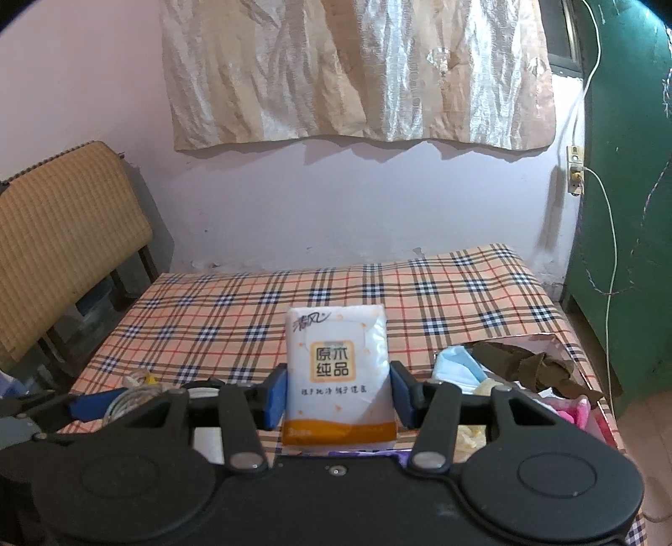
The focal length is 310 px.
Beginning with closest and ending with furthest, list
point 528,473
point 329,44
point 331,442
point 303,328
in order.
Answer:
point 528,473, point 331,442, point 303,328, point 329,44

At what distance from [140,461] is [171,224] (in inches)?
53.09

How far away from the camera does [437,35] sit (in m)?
0.666

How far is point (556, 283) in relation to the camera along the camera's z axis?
3.527ft

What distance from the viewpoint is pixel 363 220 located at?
42.18 inches

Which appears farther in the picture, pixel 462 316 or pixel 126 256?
pixel 126 256

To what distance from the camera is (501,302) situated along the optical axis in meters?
0.501

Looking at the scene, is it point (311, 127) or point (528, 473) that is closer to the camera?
point (528, 473)

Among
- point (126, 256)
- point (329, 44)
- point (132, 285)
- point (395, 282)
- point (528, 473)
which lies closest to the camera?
point (528, 473)

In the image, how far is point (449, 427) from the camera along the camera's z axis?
0.068m

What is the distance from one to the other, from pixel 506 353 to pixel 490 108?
0.820 meters

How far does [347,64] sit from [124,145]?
37.47 inches

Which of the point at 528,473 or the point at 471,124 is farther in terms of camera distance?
the point at 471,124

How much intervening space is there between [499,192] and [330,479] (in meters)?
1.106

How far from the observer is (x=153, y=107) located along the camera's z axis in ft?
2.871

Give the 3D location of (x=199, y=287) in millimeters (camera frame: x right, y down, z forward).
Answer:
(-319, -15, 675)

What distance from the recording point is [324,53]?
2.431 feet

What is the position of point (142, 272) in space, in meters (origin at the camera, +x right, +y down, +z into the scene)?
(-0.951, -0.107, 1.305)

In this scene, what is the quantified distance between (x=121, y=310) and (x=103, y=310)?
0.384 feet

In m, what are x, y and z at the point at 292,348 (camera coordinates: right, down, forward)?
(-0.020, 0.024, 0.137)

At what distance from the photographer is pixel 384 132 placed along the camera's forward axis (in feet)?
2.790

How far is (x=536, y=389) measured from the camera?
1.018 ft

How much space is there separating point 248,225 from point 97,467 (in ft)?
3.843
